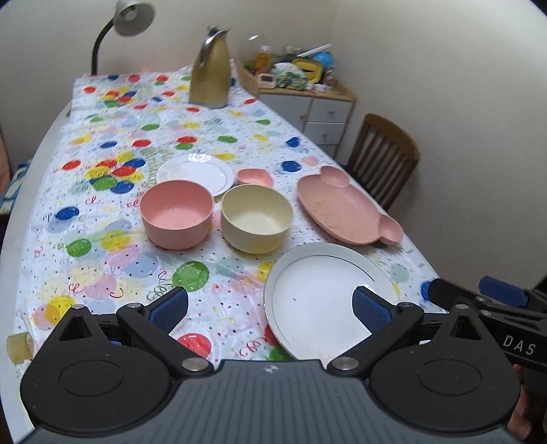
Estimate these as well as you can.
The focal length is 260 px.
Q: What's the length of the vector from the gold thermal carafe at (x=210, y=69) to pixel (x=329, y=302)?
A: Approx. 74.0 centimetres.
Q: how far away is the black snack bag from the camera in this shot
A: Not found.
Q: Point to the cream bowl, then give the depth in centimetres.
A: (x=257, y=218), 43.6 centimetres
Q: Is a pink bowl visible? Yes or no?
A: Yes.
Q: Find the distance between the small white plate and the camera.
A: Approx. 49.8 centimetres.
